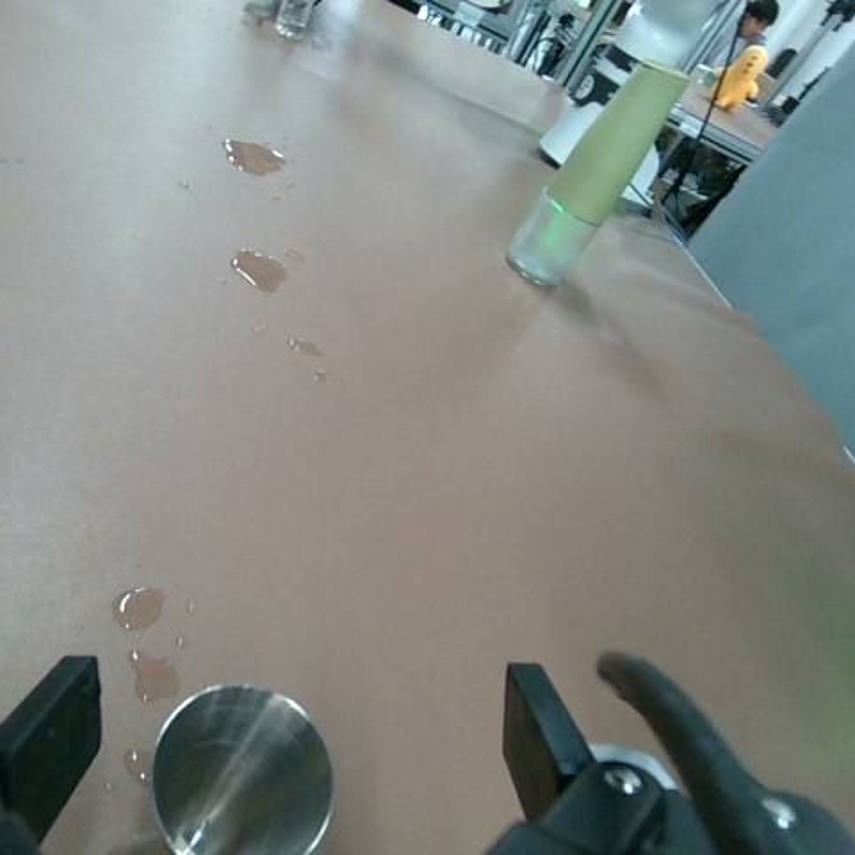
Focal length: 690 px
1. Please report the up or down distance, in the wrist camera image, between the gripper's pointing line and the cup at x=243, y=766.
32 mm down.
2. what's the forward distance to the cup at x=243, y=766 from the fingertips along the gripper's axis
23 mm.
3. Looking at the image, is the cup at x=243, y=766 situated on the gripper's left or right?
Left.
